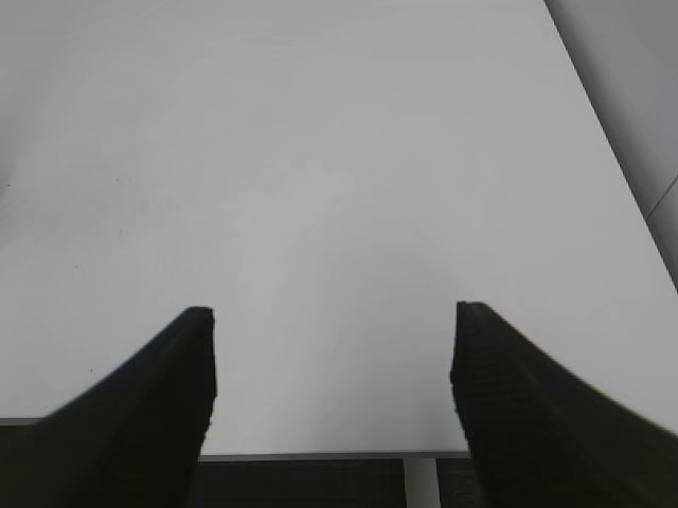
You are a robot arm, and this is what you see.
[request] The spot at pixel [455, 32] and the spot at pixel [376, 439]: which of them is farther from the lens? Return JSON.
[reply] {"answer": "spot at pixel [455, 32]"}
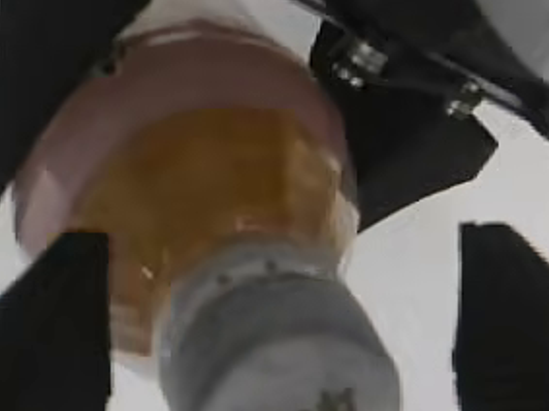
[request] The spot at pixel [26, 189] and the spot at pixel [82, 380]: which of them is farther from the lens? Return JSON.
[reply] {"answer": "spot at pixel [26, 189]"}
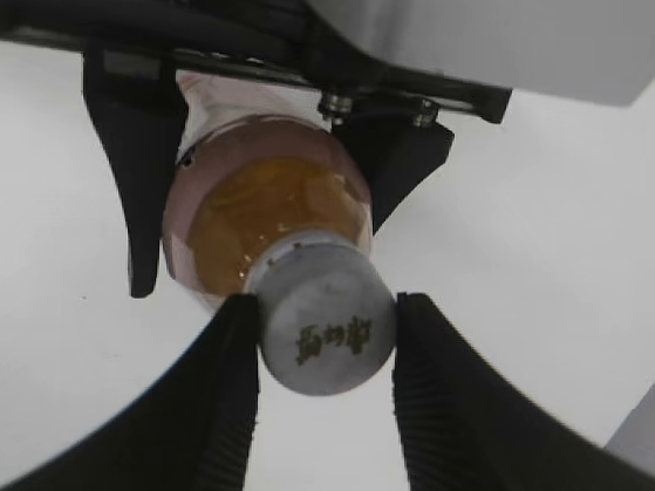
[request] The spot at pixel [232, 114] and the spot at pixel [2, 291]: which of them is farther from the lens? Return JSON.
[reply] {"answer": "spot at pixel [2, 291]"}
